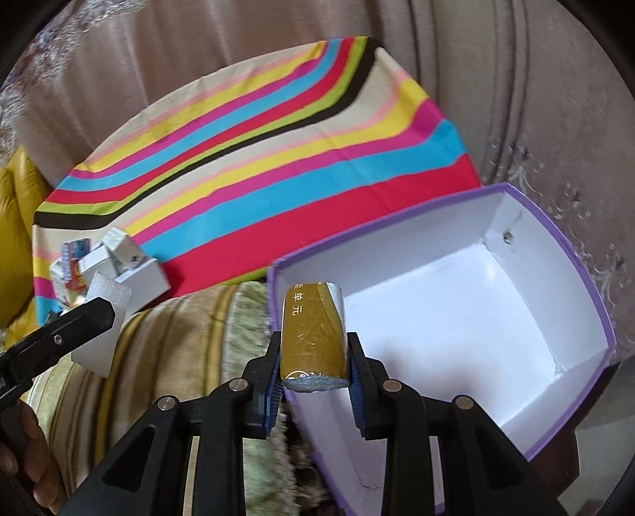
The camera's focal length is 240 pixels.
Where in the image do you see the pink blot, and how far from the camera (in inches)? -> I don't see the pink blot anywhere in the frame.
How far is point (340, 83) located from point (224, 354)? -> roughly 20.2 inches
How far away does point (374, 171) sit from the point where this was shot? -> Its depth is about 10.9 inches.
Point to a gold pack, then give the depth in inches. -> (312, 330), 3.7 inches
